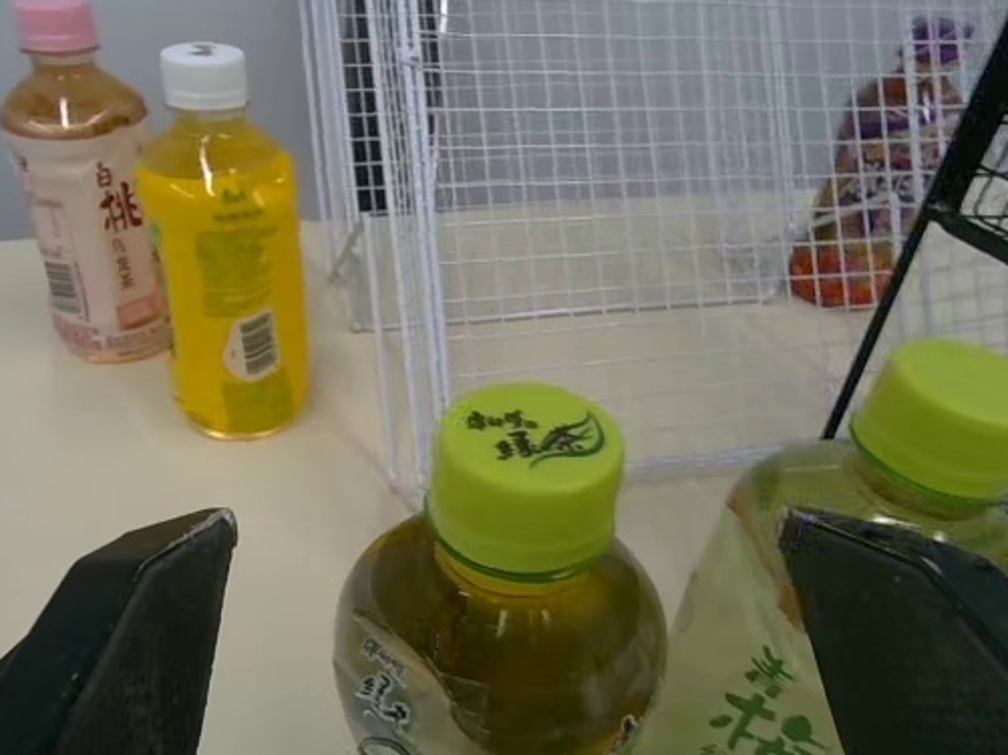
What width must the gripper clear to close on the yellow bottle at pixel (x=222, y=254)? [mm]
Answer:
Looks like 56 millimetres.
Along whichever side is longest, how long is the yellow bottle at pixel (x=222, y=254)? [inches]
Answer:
around 6.3 inches
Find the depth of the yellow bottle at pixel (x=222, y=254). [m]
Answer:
Depth: 0.303 metres.
